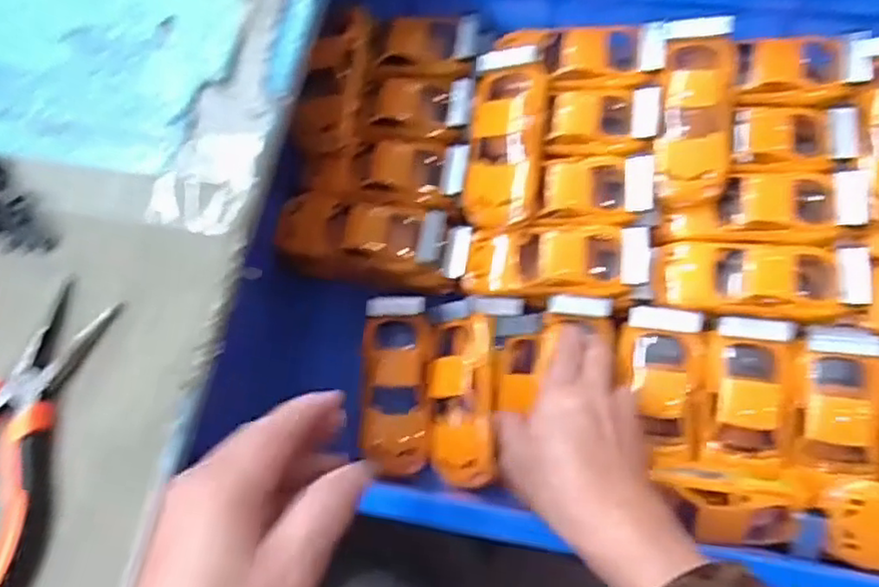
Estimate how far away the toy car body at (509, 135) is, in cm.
52.9
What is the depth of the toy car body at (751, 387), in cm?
46.0
